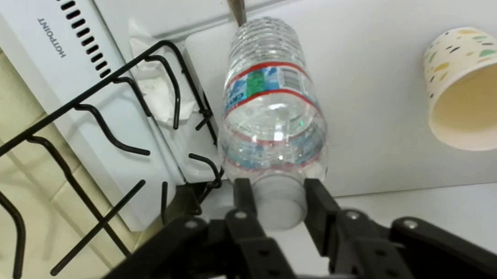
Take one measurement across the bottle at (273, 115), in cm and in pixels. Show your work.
Physical span ≈ 5.6 cm
Edge pixels: (223, 114), (324, 118)
Span in pixels = √((324 − 223)² + (118 − 114)²) = 101 px
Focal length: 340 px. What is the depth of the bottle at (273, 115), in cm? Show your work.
Depth = focal length × physical span / span in pixels = 340 × 5.6 / 101 = 18.9 cm
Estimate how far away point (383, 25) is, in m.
0.36
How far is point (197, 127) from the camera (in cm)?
50.3
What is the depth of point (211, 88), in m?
0.45
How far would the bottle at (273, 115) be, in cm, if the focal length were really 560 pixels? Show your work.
Depth = focal length × physical span / span in pixels = 560 × 5.6 / 101 = 31.0 cm
